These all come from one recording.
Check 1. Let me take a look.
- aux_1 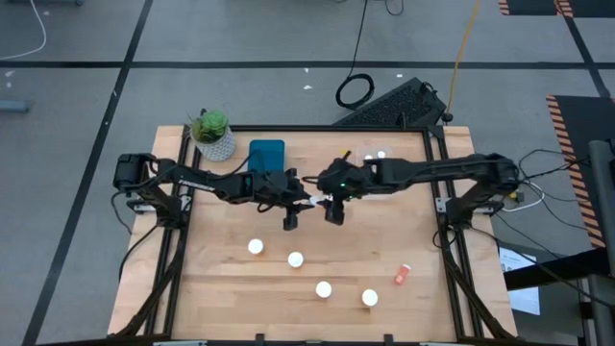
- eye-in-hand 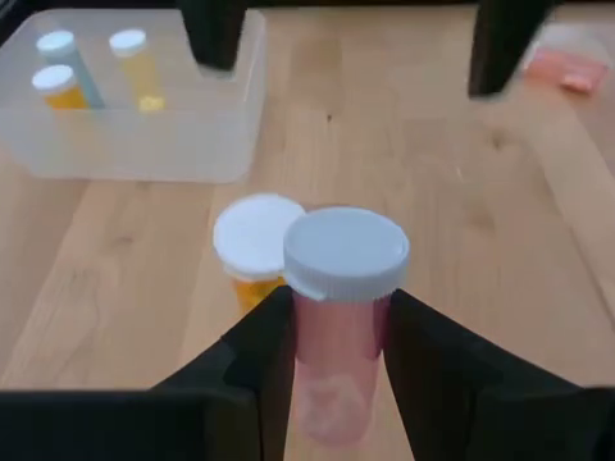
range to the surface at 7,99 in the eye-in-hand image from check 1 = 28.8 centimeters
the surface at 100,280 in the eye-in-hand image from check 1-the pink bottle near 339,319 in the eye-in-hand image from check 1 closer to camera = The pink bottle near 339,319 in the eye-in-hand image from check 1
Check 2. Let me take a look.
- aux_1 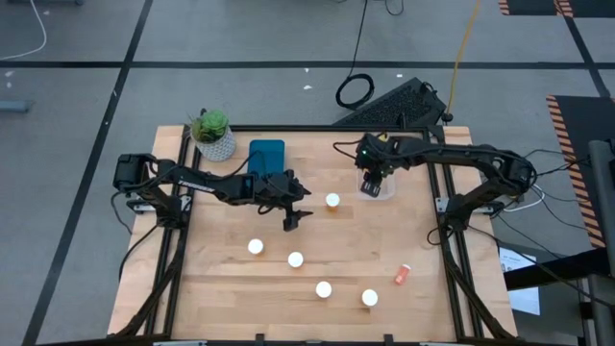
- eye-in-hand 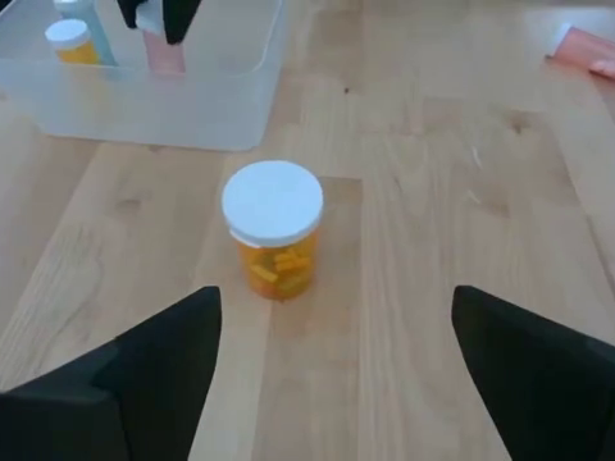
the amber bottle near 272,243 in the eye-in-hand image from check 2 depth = 17.5 centimeters
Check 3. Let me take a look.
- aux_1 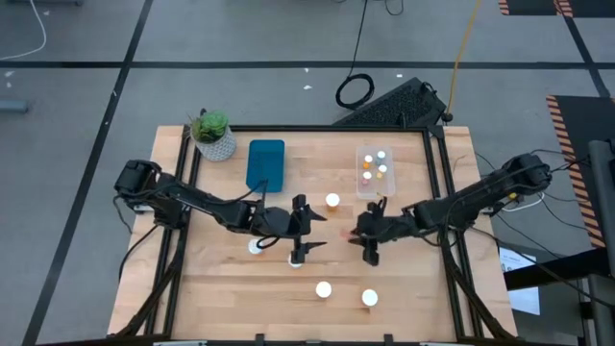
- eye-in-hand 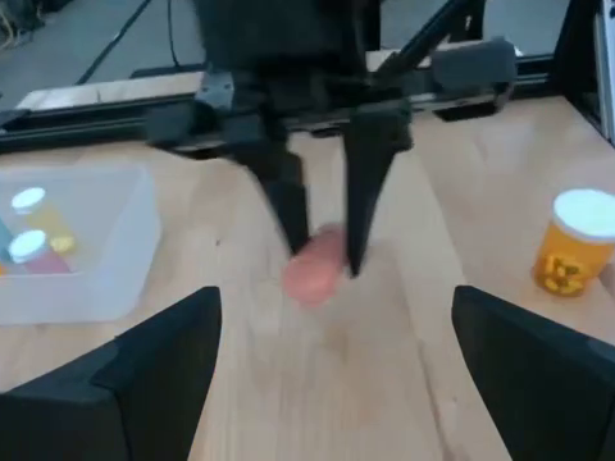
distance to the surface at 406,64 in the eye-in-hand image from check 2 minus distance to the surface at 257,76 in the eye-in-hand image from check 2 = 10.8 centimeters
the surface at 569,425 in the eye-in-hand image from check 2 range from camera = 6.7 centimeters
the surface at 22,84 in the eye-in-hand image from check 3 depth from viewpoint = 277.1 centimeters
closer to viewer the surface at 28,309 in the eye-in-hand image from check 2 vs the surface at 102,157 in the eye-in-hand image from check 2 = The surface at 28,309 in the eye-in-hand image from check 2
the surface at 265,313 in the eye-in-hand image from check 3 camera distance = 31.0 centimeters
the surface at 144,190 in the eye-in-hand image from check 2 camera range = 27.0 centimeters
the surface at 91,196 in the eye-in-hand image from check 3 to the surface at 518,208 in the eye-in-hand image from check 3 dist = 37.9 centimeters
